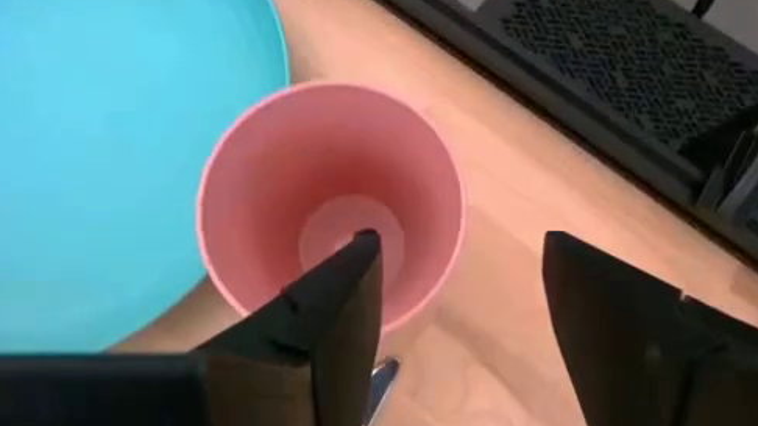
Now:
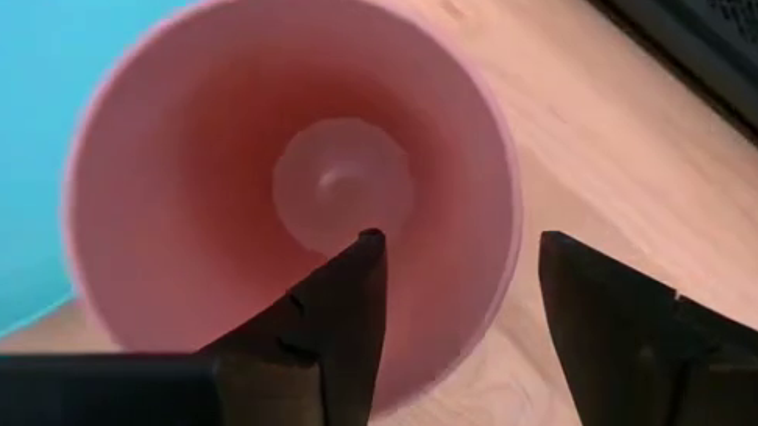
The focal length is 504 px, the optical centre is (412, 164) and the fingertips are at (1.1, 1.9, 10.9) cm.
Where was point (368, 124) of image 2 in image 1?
[370, 198]
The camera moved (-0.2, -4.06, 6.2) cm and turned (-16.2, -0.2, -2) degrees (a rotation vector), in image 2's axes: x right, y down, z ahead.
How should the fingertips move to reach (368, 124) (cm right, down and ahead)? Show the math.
In image 1: (370, 198)
Lens distortion: small
Without the rotation = (370, 198) rotated by (16.2, 0.2, 2) degrees = (372, 52)
Disparity in y = 52 - 124 = -72 px
Pixels from centre = 52 - 164 = -112 px
Depth = (focal length × move down - pixels from centre × move ahead) / disparity = (504 × (-4.06) - (-112) × 6.2) / (-72) = (-2046.24 - (-694.4)) / (-72) = -1351.84 / (-72) = 18.8 cm
Right of the camera = (x - centre x) × depth / focal length = (368 - 412) × 18.8 / 504 = -1.6 cm
Down from the camera = (y - centre y) × depth / focal length = (124 - 164) × 18.8 / 504 = -1.5 cm
From the fingertips = (right, down, depth) - fingertips = (-1.6, -1.5, 18.8) - (1.1, 1.9, 10.9) = (-2.7, -3.4, 7.9) cm
Between the fingers? no
